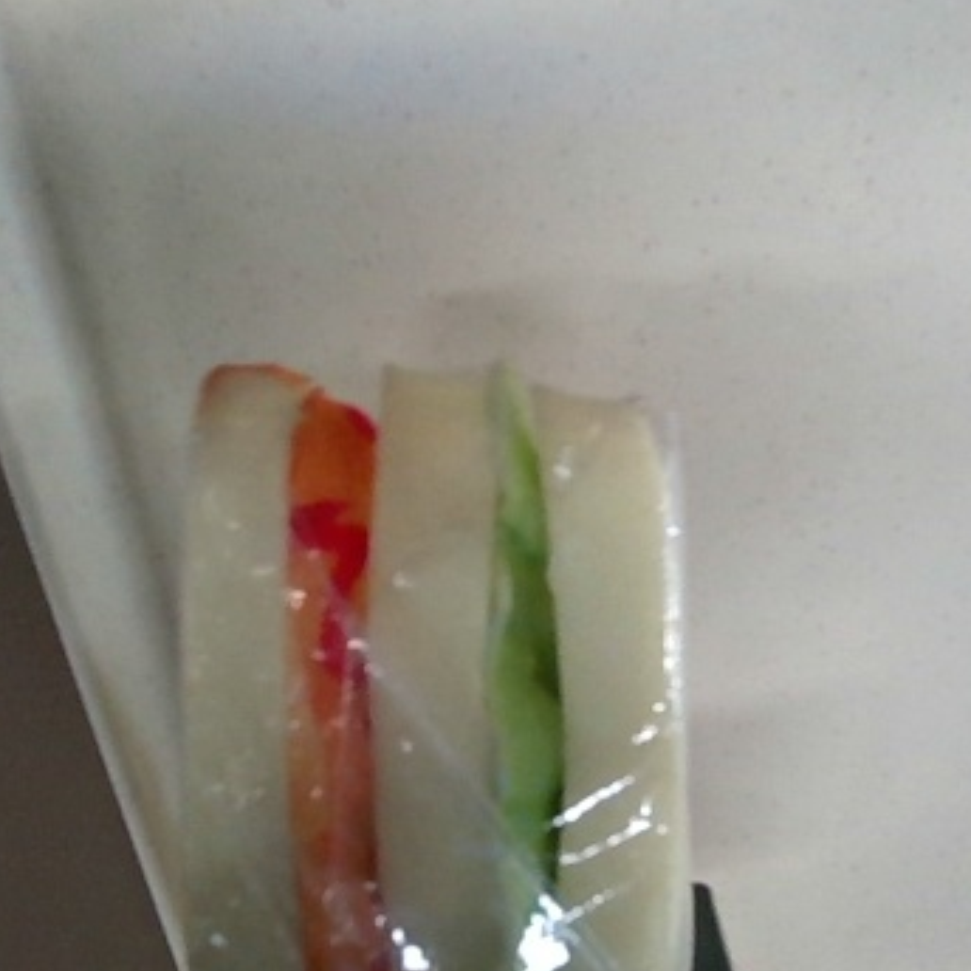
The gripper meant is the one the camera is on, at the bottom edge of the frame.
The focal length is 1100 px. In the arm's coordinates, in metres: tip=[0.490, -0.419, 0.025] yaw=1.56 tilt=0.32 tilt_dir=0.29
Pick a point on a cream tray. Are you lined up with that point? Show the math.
Cream tray: at (941, 311)
Spot straight below the gripper: (493, 817)
Gap right in the picture ≈ 0.066 m
Gap up in the picture ≈ 0.085 m
Picture right, in the arm's axes = (cos(yaw), sin(yaw)) = (cos(1.56), sin(1.56)) = (0.011, 1.000)
Picture up, in the arm's axes = (-sin(yaw), cos(yaw)) = (-1.000, 0.011)
Move = gap right · picture right + gap up · picture up = 0.066 · (0.011, 1.000) + 0.085 · (-1.000, 0.011) = (-0.084, 0.067) m
New position = tip + move = (0.490, -0.419) + (-0.084, 0.067) = (0.406, -0.352) m
Length of the move = √((-0.084)² + 0.067²) = 0.107 m
Lined up (within 0.02 m)? 0.107 ≥ 0.02, so no
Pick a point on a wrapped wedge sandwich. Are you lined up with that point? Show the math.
Wrapped wedge sandwich: at (436, 791)
Spot straight below the gripper: (493, 817)
Gap right in the picture ≈ -0.006 m
Gap up in the picture ≈ 0.057 m
Picture right, in the arm's axes = (cos(yaw), sin(yaw)) = (cos(1.56), sin(1.56)) = (0.011, 1.000)
Picture up, in the arm's axes = (-sin(yaw), cos(yaw)) = (-1.000, 0.011)
Move = gap right · picture right + gap up · picture up = -0.006 · (0.011, 1.000) + 0.057 · (-1.000, 0.011) = (-0.057, -0.005) m
New position = tip + move = (0.490, -0.419) + (-0.057, -0.005) = (0.433, -0.424) m
Length of the move = √((-0.057)² + (-0.005)²) = 0.057 m
Lined up (within 0.02 m)? 0.057 ≥ 0.02, so no
